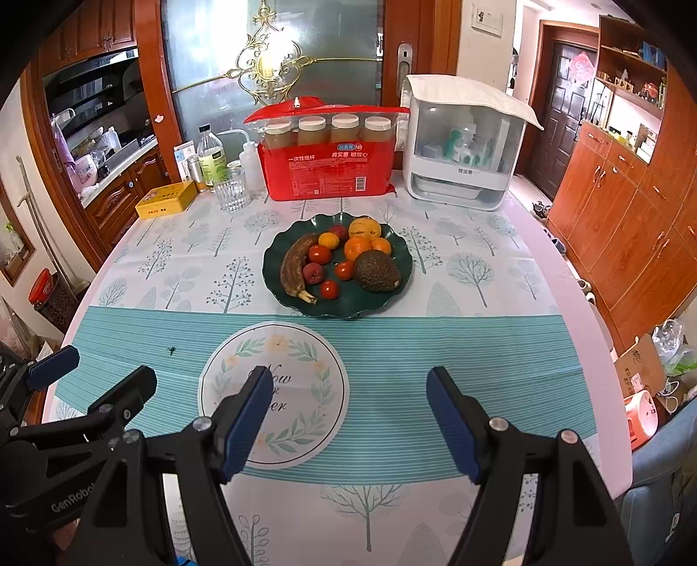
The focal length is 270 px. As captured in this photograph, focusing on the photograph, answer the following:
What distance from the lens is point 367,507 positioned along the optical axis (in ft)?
0.733

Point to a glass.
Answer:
[231,192]

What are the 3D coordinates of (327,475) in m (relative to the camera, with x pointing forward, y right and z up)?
(0.248, -0.024, -0.195)

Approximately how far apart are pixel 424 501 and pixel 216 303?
0.407 metres

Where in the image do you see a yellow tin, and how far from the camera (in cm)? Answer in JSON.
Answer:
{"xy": [168, 199], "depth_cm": 54.5}

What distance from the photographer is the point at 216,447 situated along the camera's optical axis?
0.065 meters

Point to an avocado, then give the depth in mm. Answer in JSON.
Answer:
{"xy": [377, 272], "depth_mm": 364}

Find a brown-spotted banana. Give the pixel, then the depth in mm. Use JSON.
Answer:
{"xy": [293, 266], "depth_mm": 392}

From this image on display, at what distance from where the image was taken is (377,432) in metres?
0.279

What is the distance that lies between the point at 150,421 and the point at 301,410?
0.226 metres

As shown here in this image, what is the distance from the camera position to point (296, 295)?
1.220ft

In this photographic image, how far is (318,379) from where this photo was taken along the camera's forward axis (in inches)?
12.63

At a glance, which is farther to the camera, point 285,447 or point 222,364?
point 222,364

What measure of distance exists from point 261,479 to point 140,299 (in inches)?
15.62

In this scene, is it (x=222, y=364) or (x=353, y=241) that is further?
(x=353, y=241)

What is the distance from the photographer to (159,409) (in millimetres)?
278

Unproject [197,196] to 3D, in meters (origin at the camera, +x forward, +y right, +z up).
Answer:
(0.625, -0.431, 0.292)

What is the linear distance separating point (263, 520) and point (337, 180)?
0.608 meters

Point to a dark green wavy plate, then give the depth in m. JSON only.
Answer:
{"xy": [349, 305], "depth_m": 0.377}

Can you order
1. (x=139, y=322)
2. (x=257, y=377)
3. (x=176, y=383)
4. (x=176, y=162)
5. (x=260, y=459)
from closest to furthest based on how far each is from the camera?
(x=257, y=377) → (x=260, y=459) → (x=176, y=383) → (x=139, y=322) → (x=176, y=162)

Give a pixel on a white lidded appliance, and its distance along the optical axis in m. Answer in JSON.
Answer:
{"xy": [462, 148], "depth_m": 0.464}

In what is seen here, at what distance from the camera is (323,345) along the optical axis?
35.1 centimetres

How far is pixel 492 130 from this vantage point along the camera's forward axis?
418mm
